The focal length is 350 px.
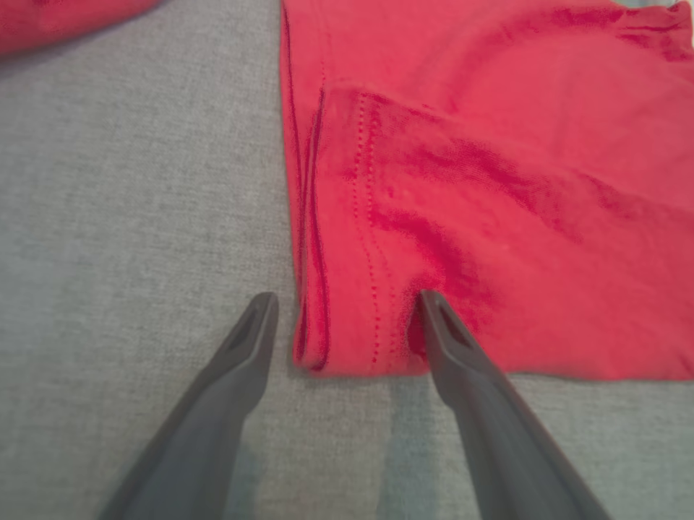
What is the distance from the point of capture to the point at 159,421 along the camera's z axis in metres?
0.087

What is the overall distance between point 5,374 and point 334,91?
4.77 inches

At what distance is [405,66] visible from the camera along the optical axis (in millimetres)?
156

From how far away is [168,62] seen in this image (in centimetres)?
13.2

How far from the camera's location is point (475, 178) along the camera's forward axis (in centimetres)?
13.4

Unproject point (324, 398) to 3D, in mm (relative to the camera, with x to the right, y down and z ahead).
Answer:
(-6, 39, 98)

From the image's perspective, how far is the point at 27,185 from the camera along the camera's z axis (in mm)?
101

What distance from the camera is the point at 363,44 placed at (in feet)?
0.514

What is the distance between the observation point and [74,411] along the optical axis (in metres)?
0.083

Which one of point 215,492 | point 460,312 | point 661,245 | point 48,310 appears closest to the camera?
point 215,492

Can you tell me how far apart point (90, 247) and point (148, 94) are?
2.33 inches

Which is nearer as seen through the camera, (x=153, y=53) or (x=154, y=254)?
(x=154, y=254)

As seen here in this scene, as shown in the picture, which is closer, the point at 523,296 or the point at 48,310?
the point at 48,310

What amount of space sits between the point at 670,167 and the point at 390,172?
164 millimetres

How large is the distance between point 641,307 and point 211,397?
157mm

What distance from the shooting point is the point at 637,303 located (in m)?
0.135

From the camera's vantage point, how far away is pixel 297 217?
0.375 feet

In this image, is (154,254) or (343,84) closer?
(154,254)

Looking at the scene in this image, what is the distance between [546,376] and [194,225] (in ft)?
0.412

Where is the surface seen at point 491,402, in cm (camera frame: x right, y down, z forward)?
(2.8, 2.8, 6.8)

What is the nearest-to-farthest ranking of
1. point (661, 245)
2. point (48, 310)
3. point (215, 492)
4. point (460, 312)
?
1. point (215, 492)
2. point (48, 310)
3. point (460, 312)
4. point (661, 245)

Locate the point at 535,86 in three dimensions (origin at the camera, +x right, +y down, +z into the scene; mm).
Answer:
(95, -88, 179)

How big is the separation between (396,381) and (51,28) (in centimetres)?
16.0
